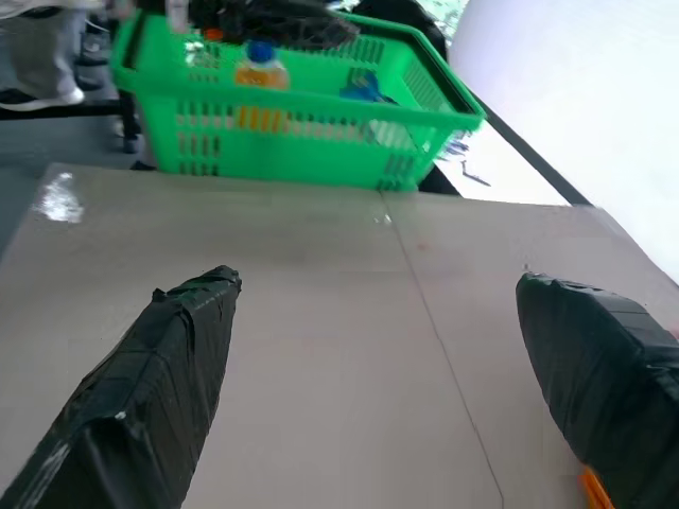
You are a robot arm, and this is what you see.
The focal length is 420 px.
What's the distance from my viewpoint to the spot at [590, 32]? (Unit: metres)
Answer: About 0.802 m
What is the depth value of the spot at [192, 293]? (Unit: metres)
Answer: About 0.080 m
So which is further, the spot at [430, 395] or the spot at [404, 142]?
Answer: The spot at [404, 142]
